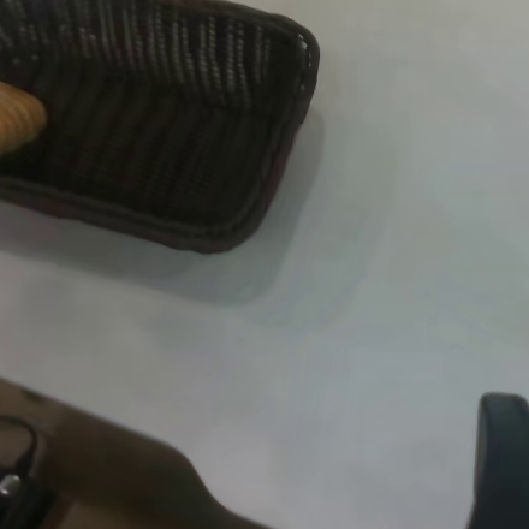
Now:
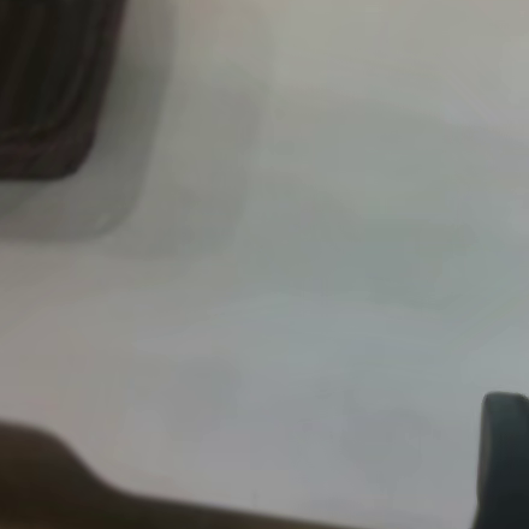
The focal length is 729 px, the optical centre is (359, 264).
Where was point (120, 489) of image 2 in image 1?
[225, 510]
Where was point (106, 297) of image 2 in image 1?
[237, 354]
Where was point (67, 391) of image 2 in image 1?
[197, 423]
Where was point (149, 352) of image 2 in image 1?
[263, 404]
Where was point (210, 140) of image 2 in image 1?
[337, 239]
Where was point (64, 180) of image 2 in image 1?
[220, 254]
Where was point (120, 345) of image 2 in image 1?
[242, 395]
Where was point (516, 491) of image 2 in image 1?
on the gripper
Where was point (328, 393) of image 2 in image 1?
[397, 466]
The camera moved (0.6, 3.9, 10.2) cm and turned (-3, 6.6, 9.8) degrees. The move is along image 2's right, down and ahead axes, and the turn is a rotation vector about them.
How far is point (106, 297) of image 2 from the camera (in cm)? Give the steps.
In image 1: (237, 354)
Lens distortion: small
Corrected for the turn = (237, 354) rotated by (3, -6.6, -9.8) degrees = (164, 344)
Disparity in x = 164 - 106 = 58 px
Pixels from centre = 164 - 359 = -195 px
Depth = (focal length * move right - pixels from centre * move ahead) / disparity = (729 * 0.6 - (-195) * 10.2) / 58 = (437.4 - (-1989)) / 58 = 2426.4 / 58 = 41.8 cm
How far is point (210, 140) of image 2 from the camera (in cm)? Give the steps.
In image 1: (337, 239)
Lens distortion: small
Corrected for the turn = (337, 239) rotated by (3, -6.6, -9.8) degrees = (245, 212)
Disparity in y = 212 - 140 = 72 px
Pixels from centre = 212 - 264 = -52 px
Depth = (focal length * move down - pixels from centre * move ahead) / disparity = (729 * 3.9 - (-52) * 10.2) / 72 = (2843.1 - (-530.4)) / 72 = 3373.5 / 72 = 46.9 cm
